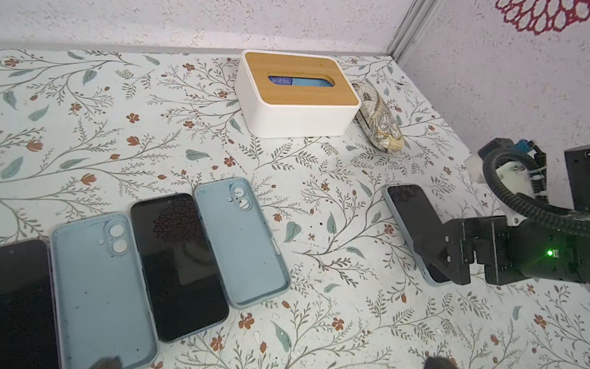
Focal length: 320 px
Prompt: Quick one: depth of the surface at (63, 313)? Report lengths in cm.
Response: 27.4

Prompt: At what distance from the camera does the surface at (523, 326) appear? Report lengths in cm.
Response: 44.2

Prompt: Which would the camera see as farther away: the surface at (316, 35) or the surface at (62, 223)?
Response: surface at (316, 35)

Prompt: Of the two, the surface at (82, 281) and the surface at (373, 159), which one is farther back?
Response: surface at (373, 159)

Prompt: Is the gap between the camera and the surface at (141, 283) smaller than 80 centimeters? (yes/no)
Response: Yes.

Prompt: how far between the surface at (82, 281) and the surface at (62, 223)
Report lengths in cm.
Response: 6.6

